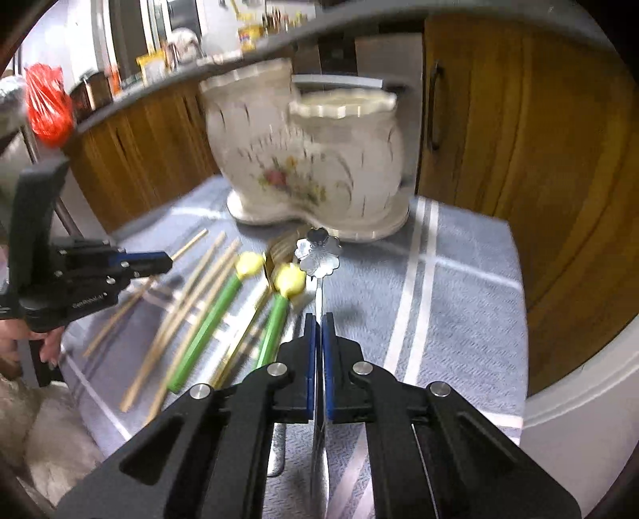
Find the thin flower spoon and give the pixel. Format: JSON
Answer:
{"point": [318, 251]}
